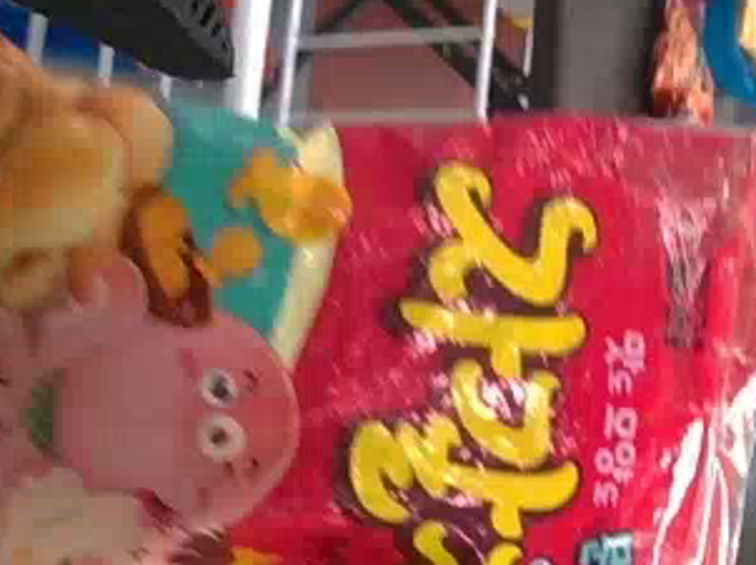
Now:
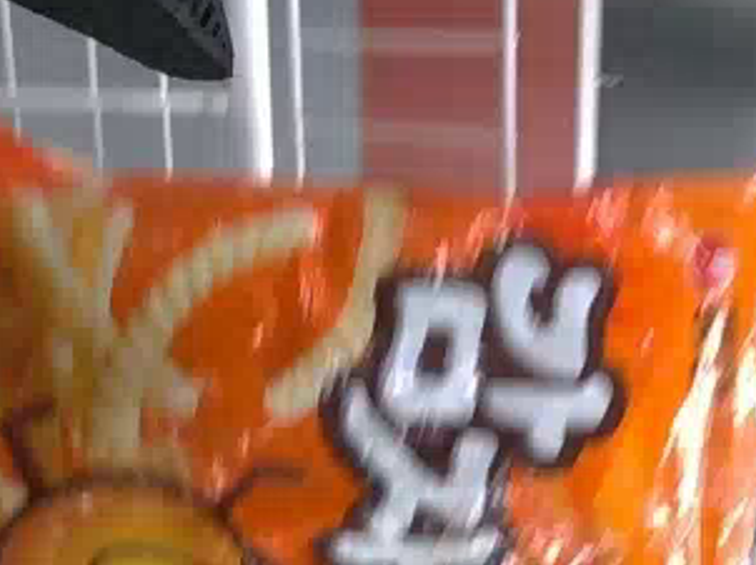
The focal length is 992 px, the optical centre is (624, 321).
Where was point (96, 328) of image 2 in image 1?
out of view
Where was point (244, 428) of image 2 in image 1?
out of view
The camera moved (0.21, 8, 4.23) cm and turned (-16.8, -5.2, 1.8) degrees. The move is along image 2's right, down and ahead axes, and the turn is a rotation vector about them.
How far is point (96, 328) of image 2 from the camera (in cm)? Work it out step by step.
In image 1: out of view, so can't triangulate
Estimated depth ≈ 20.5 cm
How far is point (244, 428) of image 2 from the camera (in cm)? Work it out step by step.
In image 1: out of view, so can't triangulate
Estimated depth ≈ 21.4 cm
